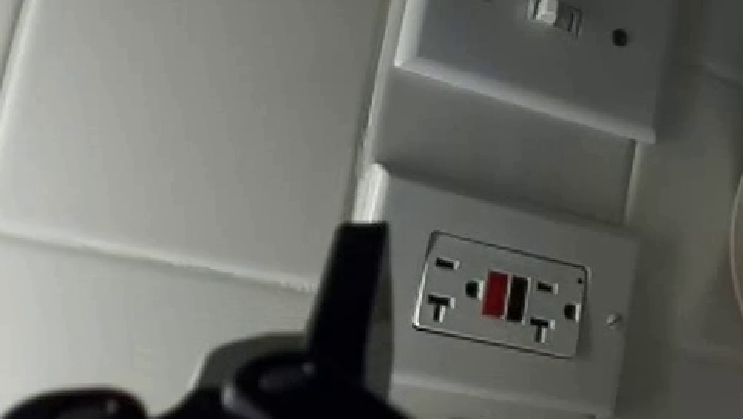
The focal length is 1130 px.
* **the light switch @ x=538, y=13 depth value (centimeters):** 40.8
* **the outlet @ x=498, y=296 width, estimated (centimeters):** 3.2
